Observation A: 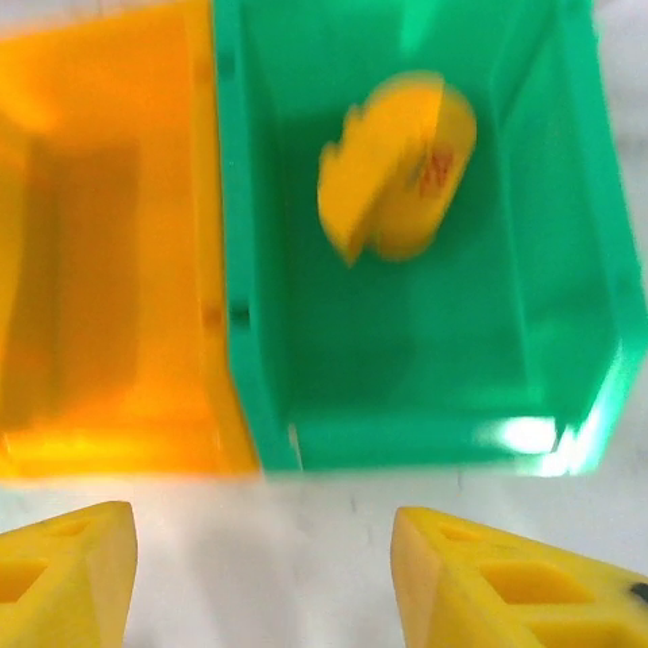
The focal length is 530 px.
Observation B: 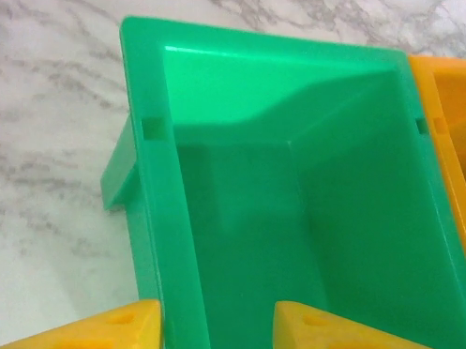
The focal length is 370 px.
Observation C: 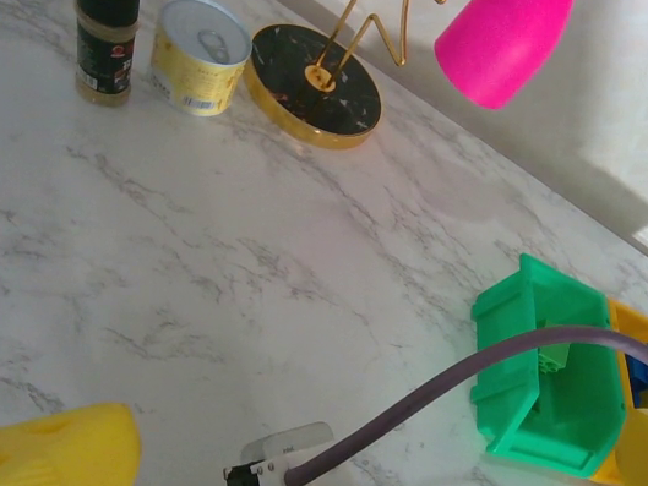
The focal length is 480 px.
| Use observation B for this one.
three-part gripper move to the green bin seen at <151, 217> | left by 18 mm, up by 23 mm, forward by 13 mm |
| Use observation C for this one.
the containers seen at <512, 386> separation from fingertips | 334 mm |
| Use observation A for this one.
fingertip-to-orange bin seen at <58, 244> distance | 226 mm |
